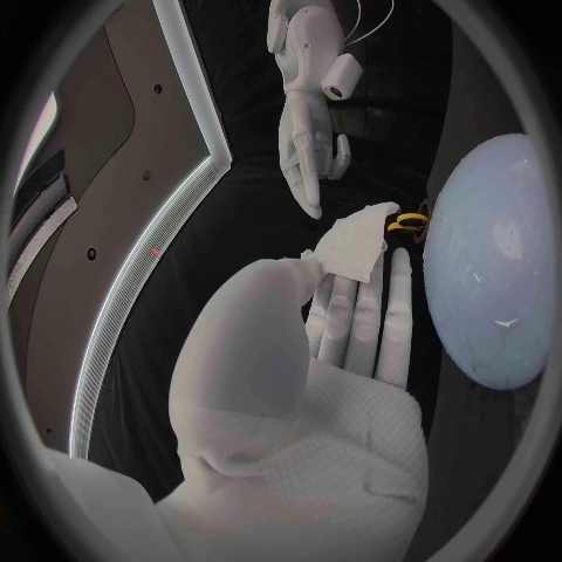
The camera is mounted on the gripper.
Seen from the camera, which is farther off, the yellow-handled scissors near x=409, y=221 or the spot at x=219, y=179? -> The spot at x=219, y=179.
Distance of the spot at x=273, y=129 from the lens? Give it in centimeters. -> 101.6 centimeters.
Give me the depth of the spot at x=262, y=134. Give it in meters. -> 1.087 meters.
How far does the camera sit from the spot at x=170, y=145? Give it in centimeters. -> 90.5 centimeters.
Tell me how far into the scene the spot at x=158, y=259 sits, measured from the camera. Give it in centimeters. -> 109.0 centimeters.
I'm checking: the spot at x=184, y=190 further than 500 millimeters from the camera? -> Yes.
